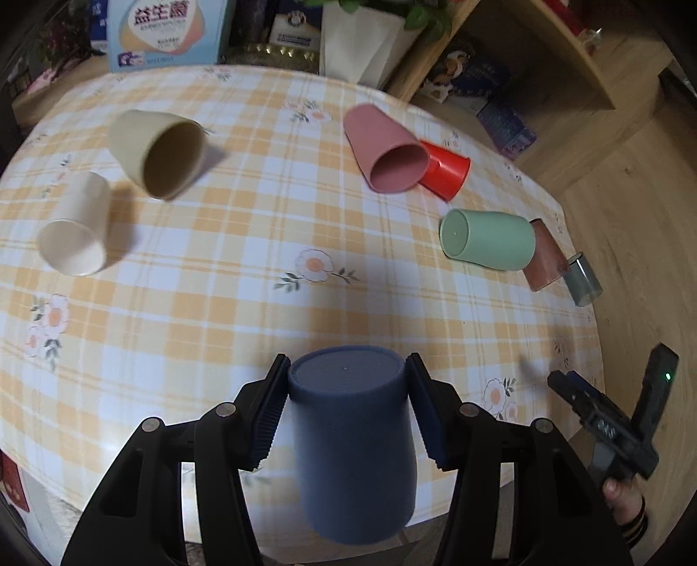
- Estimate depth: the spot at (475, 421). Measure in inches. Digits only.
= 2.6
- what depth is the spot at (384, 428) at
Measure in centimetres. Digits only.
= 8.8
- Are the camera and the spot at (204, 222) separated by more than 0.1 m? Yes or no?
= yes
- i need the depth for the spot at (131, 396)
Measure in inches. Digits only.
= 5.1
